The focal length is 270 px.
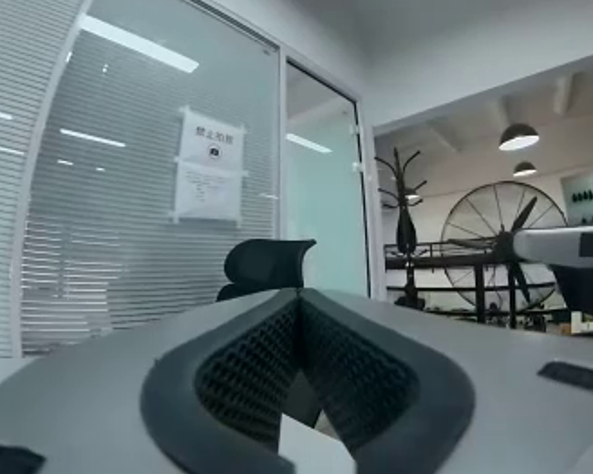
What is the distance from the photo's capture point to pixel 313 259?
1.684 m

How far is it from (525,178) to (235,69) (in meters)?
6.479

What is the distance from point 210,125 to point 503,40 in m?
2.162

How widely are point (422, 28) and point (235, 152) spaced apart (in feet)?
6.818

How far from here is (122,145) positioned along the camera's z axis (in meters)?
0.857

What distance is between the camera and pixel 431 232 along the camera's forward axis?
5.155 metres

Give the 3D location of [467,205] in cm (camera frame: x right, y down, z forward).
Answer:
(105.7, -14.8, 154.2)

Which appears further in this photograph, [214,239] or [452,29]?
[452,29]

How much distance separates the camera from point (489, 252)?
4.763 ft

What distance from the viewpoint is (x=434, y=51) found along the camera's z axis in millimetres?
1757

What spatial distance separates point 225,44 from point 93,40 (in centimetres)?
65.8

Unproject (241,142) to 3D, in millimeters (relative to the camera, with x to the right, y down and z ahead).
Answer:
(-267, -443, 1227)

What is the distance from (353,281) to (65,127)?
6.083ft

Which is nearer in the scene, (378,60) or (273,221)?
(273,221)

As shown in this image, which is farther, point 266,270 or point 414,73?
point 414,73

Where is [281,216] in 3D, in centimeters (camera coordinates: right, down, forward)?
(-7.9, -10.4, 140.5)

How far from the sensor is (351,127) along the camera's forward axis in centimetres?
206.4

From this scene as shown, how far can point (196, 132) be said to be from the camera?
1059mm

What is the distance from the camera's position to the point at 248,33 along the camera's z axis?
4.082 ft

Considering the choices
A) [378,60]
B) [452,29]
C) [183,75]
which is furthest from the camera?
[378,60]

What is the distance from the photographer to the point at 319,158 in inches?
68.23

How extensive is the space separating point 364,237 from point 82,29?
6.877 feet

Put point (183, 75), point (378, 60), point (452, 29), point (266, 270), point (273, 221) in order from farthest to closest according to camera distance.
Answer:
point (378, 60) → point (452, 29) → point (273, 221) → point (183, 75) → point (266, 270)
